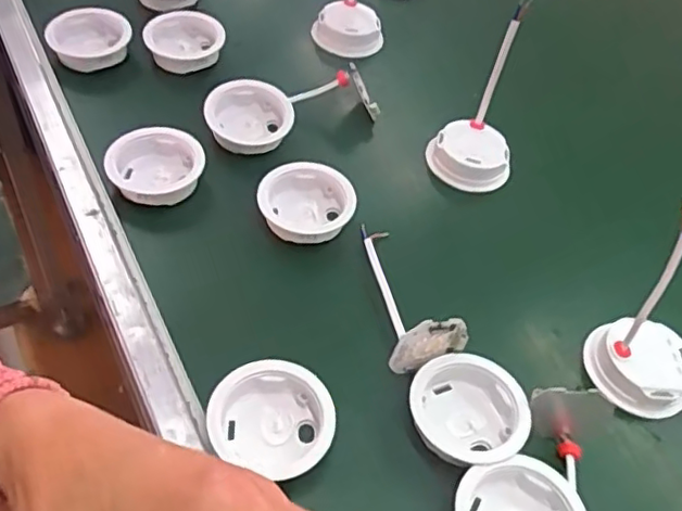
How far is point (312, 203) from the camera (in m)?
0.490
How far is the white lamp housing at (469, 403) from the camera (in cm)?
40.9
